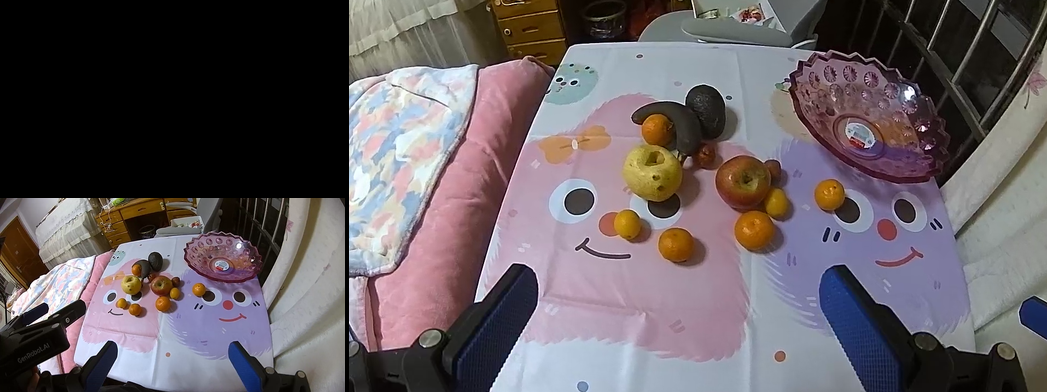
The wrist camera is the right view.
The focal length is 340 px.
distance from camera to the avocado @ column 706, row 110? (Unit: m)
0.463 m.
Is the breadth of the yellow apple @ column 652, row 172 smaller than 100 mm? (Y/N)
Y.
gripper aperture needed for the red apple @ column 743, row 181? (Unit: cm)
6.9 cm.
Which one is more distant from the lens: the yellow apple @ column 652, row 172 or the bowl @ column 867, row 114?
The bowl.
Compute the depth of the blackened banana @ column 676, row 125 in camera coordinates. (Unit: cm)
45.2 cm.
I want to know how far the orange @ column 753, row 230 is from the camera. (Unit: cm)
36.6 cm.
